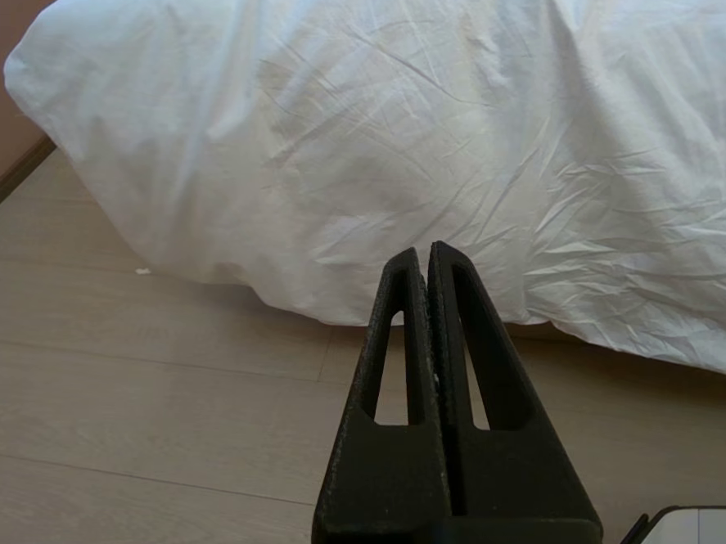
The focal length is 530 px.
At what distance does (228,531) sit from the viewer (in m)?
0.721

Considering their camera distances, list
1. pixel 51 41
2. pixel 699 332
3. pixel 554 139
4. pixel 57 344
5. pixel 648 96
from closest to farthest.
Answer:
pixel 648 96 < pixel 554 139 < pixel 699 332 < pixel 51 41 < pixel 57 344

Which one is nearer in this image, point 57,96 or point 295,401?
point 57,96

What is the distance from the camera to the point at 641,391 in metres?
0.816

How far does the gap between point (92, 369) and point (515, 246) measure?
2.459 ft

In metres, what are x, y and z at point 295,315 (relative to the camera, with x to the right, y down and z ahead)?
(-0.120, 0.079, 0.981)

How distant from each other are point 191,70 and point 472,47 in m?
0.297

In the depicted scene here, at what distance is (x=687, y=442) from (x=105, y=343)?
0.966m

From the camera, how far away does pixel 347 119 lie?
1.840 ft

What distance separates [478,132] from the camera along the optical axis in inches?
21.08

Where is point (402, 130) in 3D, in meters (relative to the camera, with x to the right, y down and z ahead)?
(0.041, -0.144, 0.550)

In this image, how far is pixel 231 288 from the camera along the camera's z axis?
3.424 feet

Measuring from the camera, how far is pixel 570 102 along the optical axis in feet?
1.649

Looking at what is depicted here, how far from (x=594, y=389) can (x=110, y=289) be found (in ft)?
2.965

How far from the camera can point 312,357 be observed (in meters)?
0.912

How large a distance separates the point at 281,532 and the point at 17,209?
1.010 meters

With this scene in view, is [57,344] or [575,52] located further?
[57,344]

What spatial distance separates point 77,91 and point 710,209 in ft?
2.251

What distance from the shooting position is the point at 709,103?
47.0cm

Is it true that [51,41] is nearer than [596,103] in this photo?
No

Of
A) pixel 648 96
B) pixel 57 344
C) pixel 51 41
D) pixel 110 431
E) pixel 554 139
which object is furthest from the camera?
pixel 57 344

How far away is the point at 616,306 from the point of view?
603 mm

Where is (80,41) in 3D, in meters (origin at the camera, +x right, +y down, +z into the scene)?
(-0.311, -0.255, 0.608)
